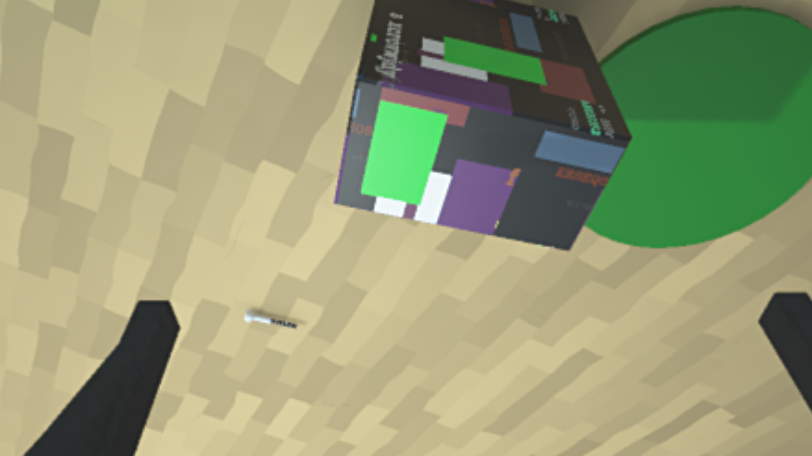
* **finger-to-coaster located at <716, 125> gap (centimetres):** 15.7
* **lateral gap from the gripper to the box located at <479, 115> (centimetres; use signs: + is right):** 0.6
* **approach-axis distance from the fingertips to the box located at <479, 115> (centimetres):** 5.0
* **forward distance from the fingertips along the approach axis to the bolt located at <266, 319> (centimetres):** 12.6
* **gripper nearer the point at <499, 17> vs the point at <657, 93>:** point at <499, 17>
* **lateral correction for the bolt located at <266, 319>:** left
